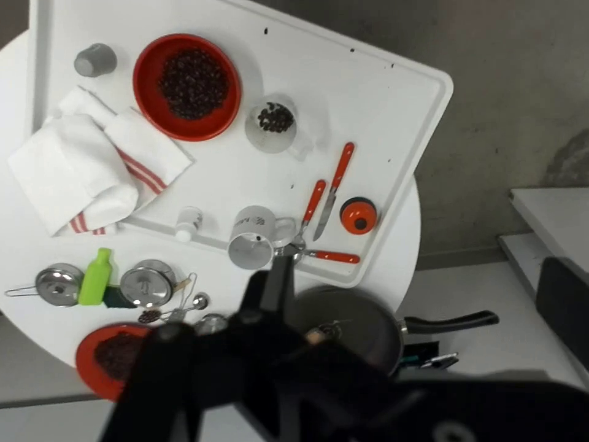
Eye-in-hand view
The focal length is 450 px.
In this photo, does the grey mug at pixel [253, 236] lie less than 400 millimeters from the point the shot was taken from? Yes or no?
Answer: No.
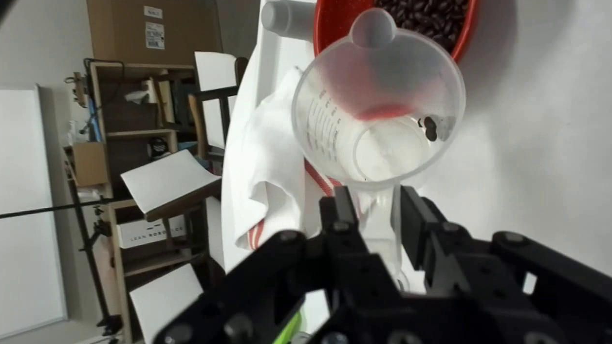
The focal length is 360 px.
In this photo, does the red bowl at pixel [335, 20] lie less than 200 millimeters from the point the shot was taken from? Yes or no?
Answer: No.
